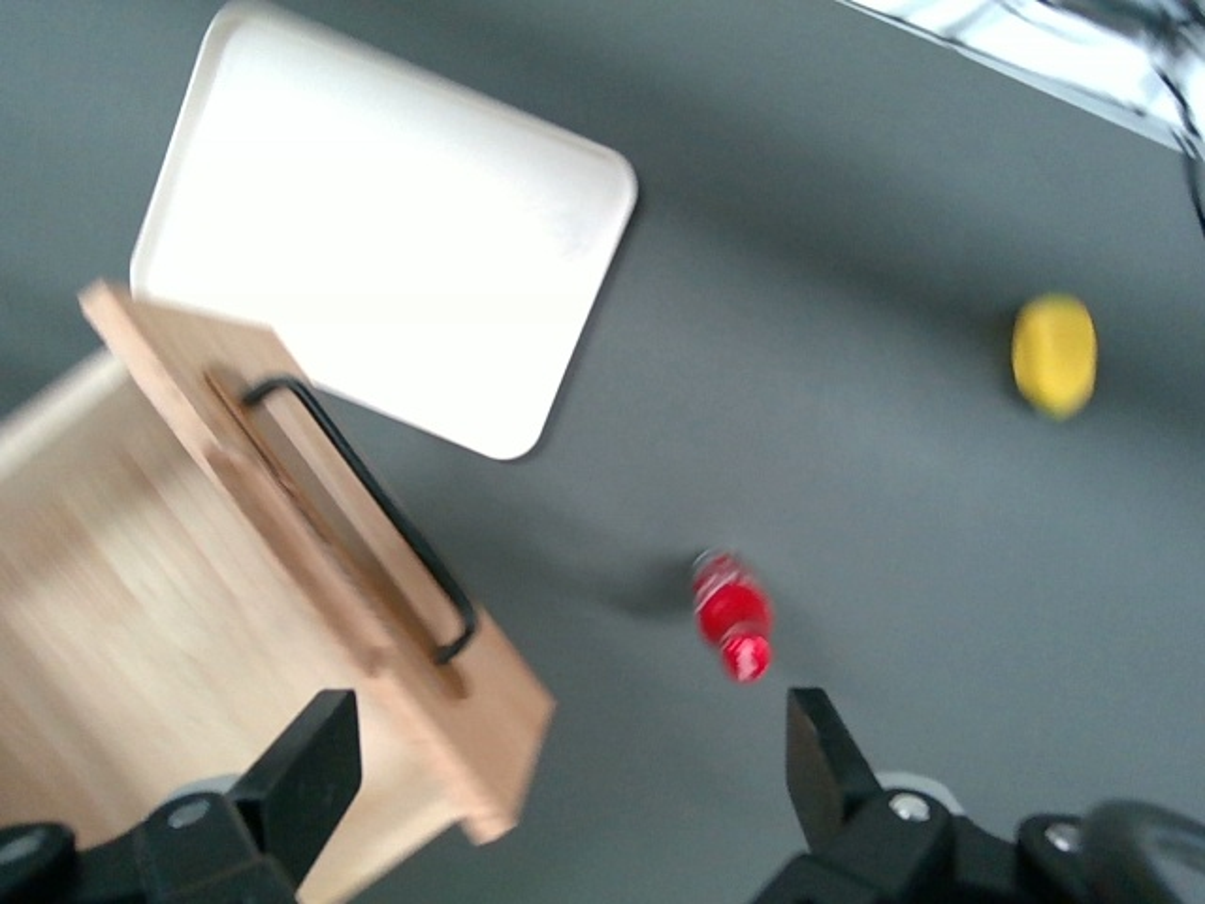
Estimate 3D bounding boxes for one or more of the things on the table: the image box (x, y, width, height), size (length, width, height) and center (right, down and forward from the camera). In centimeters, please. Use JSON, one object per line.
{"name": "red bottle", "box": [693, 550, 79, 134], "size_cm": [4.5, 4.2, 18.8], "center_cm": [9.2, 10.5, 52.8]}
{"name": "yellow object", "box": [1013, 294, 85, 126], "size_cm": [9.5, 5.5, 4.5], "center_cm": [34.8, -7.6, 56.3]}

